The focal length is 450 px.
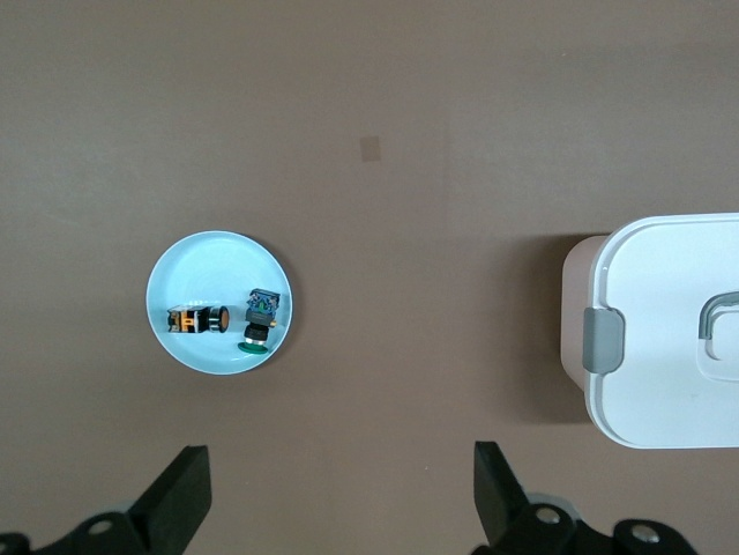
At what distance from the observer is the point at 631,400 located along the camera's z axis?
1.440 ft

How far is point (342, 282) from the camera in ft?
1.89

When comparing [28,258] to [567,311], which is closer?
[567,311]

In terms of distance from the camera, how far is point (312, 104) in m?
0.55

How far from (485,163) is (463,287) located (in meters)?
0.16

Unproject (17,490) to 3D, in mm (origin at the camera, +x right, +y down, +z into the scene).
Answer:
(-486, 285, 609)

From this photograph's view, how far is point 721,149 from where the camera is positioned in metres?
0.56

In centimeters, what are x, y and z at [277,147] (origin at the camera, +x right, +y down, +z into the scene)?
(-11.9, -16.8, 55.5)

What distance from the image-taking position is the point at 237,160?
1.826ft

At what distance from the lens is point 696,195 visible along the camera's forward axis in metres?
0.57

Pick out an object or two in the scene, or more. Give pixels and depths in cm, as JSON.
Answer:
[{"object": "light blue plate", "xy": [218, 261], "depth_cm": 57.0}, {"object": "orange switch", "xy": [194, 320], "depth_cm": 54.4}, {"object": "white box", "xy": [670, 335], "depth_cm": 43.1}]

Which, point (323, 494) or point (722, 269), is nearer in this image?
point (722, 269)

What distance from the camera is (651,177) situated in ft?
1.85

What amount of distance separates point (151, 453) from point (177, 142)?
0.41m

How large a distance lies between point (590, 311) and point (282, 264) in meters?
0.36

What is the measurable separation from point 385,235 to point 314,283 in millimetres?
110

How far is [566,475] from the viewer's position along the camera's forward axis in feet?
2.01

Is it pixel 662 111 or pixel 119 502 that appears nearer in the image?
pixel 662 111
